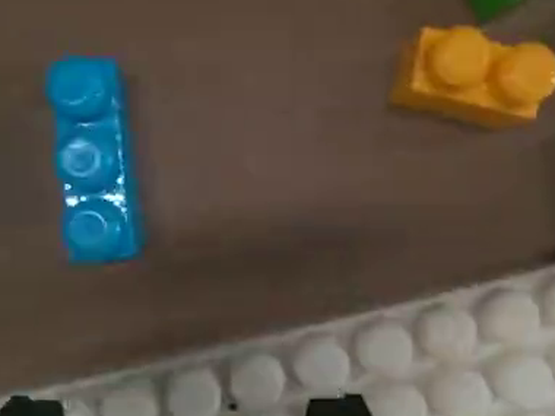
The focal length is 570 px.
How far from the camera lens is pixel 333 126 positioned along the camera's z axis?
0.31 m

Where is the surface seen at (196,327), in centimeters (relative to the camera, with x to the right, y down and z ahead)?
(-4.4, 6.5, 30.1)

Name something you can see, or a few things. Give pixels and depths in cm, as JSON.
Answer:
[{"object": "white baseplate", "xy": [454, 387], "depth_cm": 27.8}]

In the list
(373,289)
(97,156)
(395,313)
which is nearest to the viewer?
(97,156)

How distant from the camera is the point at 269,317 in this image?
304 millimetres

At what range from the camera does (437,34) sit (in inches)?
10.87

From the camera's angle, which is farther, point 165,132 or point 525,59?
point 165,132

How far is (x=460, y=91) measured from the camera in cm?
27.3

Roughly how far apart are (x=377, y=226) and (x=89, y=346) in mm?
168

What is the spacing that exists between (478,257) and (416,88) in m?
0.10

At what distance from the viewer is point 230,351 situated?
11.14 inches

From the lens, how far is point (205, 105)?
0.990 feet

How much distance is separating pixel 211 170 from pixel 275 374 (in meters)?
0.11

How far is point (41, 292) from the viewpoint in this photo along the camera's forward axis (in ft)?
0.96

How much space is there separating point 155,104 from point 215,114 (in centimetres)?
3.2

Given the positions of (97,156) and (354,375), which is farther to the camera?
(354,375)

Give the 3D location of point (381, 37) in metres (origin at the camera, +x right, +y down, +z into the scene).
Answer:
(0.055, -0.091, 0.311)

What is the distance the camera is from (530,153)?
319 mm
